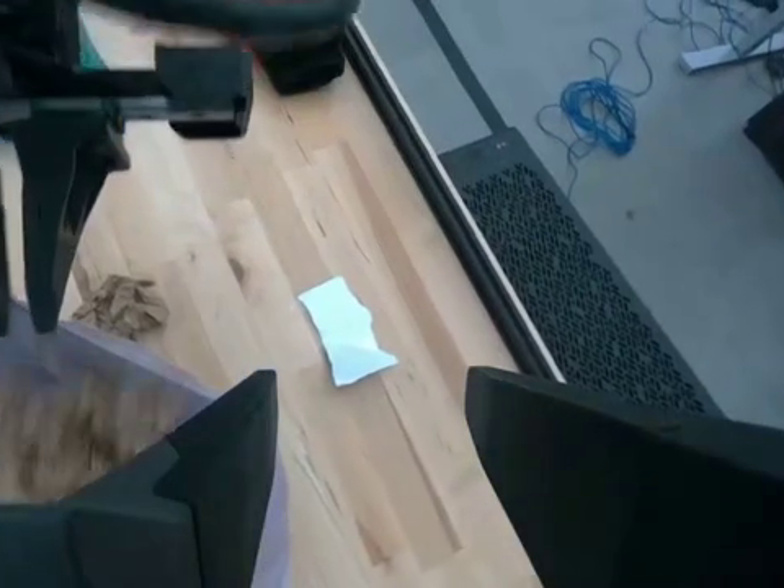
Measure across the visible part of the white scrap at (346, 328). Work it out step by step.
True size ≈ 5.6 cm
Edge pixels: (320, 340), (371, 318)
Apparent size = √((371 - 320)² + (340 - 318)²) = 56 px
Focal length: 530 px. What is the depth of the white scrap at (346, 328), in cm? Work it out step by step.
Distance = focal length × true size / apparent size = 530 × 5.6 / 56 = 53.0 cm
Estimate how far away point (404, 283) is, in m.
0.54
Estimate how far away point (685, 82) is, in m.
2.15
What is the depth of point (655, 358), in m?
0.84
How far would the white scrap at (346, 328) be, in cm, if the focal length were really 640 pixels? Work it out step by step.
Distance = focal length × true size / apparent size = 640 × 5.6 / 56 = 64.0 cm
